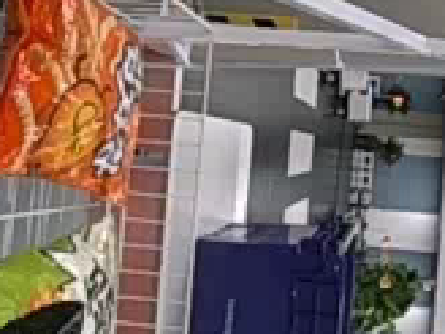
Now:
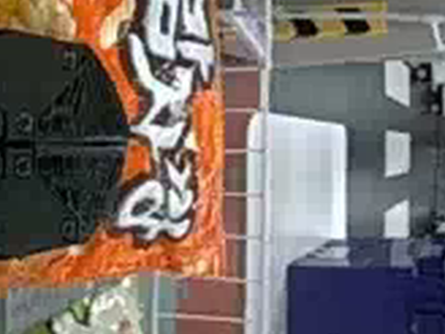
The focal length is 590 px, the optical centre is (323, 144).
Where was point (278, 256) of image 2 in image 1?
[188, 232]
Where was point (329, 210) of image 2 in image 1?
[233, 198]
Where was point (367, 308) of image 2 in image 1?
[259, 276]
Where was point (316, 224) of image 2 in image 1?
[221, 207]
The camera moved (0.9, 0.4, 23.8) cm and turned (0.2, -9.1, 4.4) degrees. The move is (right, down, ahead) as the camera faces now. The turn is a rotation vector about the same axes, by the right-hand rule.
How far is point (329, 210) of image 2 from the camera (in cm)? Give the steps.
Same point in image 1: (233, 198)
Lens distortion: small
Without the rotation = (233, 198) rotated by (-0.2, 9.1, -4.4) degrees = (332, 203)
Disparity in y = 203 - 210 = -7 px, too small to triangulate
Depth by eye: about 130.1 cm
